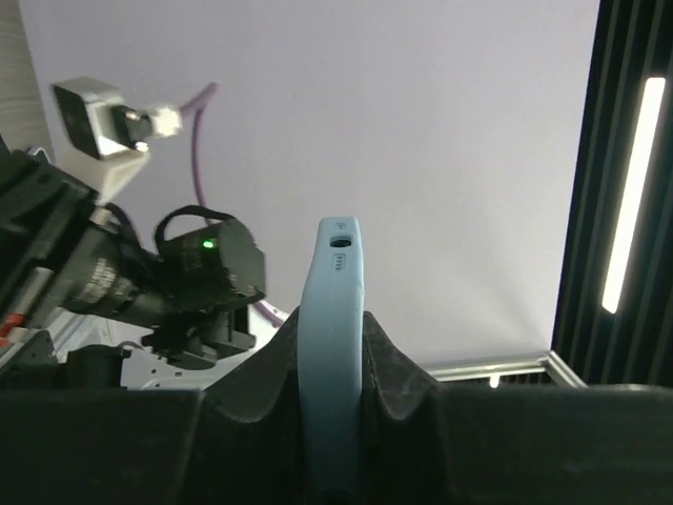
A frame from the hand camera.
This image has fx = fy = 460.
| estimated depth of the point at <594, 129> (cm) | 249.2 |
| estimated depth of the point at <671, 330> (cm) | 207.2 |
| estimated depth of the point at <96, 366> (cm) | 54.6 |
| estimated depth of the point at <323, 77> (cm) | 76.1 |
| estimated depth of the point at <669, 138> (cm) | 208.2 |
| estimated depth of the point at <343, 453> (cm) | 8.4 |
